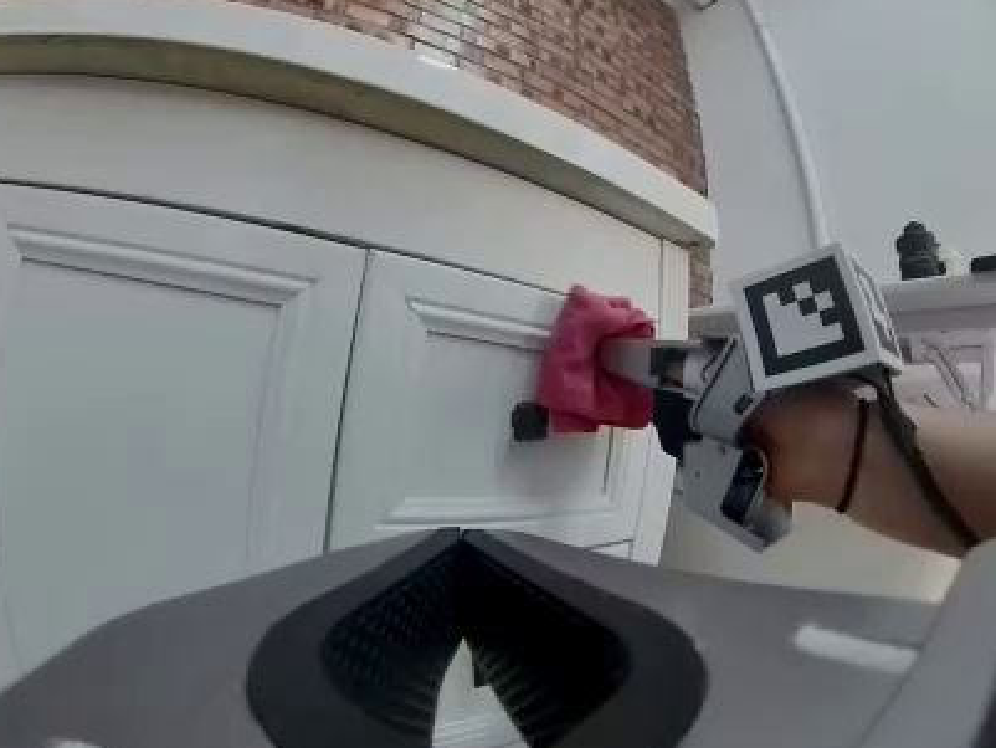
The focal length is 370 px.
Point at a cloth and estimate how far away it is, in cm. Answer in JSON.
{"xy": [579, 398], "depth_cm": 28.1}
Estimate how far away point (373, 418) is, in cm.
25.5
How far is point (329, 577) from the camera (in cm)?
7.5
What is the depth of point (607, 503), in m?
0.332
